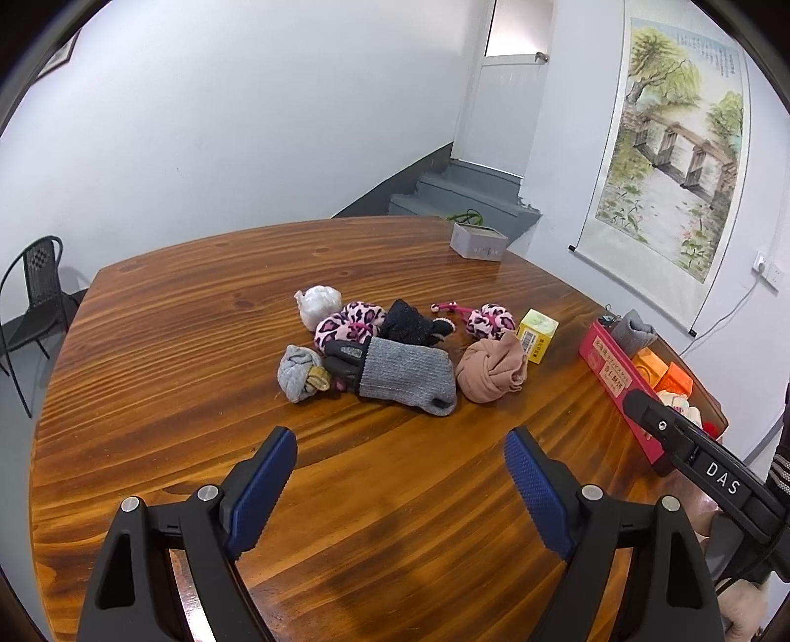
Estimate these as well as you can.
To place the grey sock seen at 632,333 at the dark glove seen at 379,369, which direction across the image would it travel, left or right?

Left.

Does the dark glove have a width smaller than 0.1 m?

Yes.

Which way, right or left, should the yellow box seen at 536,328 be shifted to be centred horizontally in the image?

Left.

